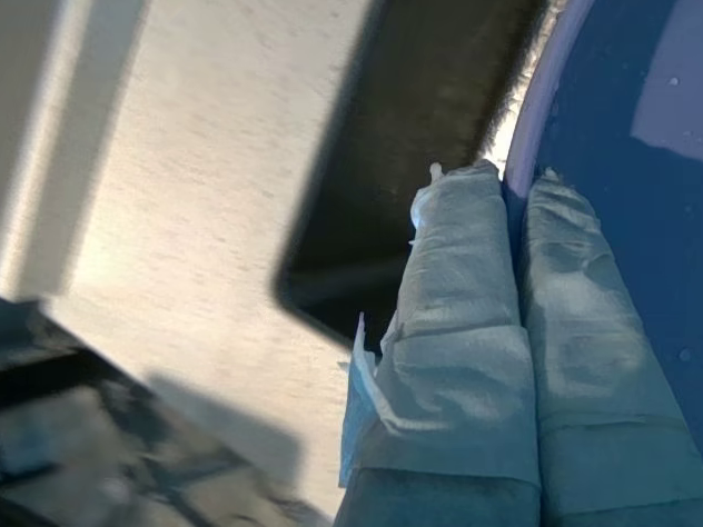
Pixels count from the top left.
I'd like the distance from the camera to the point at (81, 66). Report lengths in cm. Roughly 46.8 centimetres.
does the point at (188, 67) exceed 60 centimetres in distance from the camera No.
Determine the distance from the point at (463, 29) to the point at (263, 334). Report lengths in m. Roughly 0.245 metres.
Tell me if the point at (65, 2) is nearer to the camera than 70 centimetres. Yes.
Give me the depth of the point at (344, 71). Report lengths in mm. Roughly 408 millimetres.
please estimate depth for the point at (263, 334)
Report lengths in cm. Roughly 45.1 centimetres.
